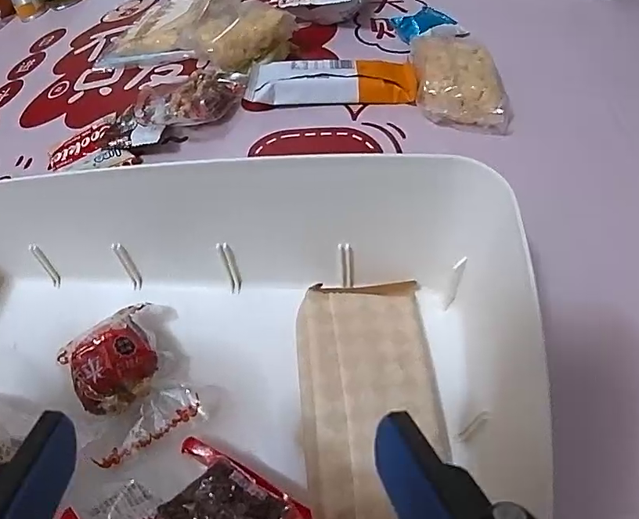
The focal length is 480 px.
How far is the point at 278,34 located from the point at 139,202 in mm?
230

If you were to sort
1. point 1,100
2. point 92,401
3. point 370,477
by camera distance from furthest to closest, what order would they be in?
point 1,100, point 92,401, point 370,477

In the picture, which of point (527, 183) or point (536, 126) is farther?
point (536, 126)

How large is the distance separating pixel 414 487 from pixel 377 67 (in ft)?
1.048

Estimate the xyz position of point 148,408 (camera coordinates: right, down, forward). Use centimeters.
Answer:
(-7.9, 7.0, 20.8)

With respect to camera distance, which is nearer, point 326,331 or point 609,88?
point 326,331

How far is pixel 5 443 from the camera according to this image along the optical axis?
168 millimetres

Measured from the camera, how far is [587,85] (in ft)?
1.165

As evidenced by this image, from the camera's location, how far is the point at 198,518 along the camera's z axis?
0.526 ft

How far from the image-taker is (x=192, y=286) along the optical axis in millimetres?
256

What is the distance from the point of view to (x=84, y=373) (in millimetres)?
200

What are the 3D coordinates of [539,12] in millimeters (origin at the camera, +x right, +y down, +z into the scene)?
(255, -270, 441)

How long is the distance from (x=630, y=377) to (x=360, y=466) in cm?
15.4

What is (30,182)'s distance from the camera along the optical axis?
0.666ft

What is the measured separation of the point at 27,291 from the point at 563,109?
1.364 feet

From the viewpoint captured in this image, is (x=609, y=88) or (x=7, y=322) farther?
(x=609, y=88)

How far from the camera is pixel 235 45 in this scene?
0.353 meters

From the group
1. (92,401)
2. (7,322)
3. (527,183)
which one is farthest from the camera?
(527,183)

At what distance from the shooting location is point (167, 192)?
205mm

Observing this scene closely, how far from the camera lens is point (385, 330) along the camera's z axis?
8.64 inches

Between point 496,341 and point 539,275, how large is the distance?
0.315ft

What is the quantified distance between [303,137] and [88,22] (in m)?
0.435

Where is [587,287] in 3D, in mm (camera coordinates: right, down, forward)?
(154, 13, 242)
